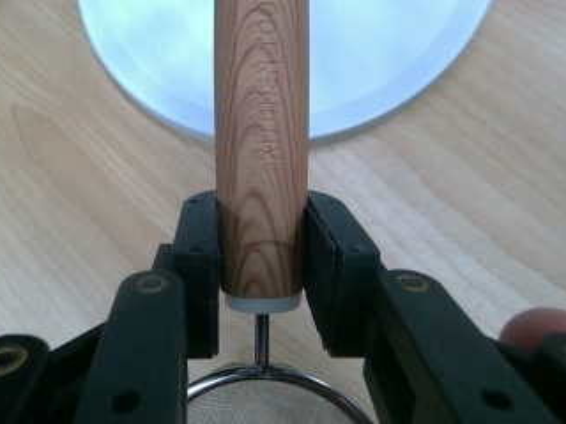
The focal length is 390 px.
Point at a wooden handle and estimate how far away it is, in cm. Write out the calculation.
Position in the image: (260, 27)
Edge pixels: (216, 149), (306, 149)
Size in the image = 306 - 216 = 90 px
Actual size ≈ 2.2 cm
Depth = focal length · actual size / size in the image = 390 · 2.2 / 90 = 9.5 cm
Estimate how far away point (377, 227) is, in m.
0.173
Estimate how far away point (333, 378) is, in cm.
16.6
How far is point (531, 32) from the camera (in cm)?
17.7
